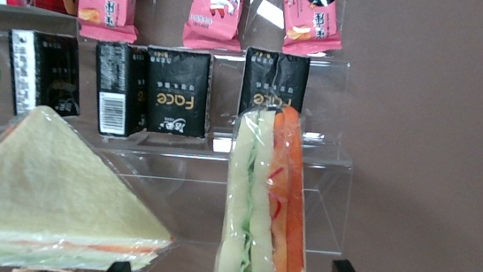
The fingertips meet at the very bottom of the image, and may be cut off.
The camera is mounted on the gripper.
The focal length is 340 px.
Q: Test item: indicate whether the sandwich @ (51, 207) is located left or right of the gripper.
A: Left, as far as I can tell.
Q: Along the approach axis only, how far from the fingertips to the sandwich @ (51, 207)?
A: About 5.6 centimetres along the axis.
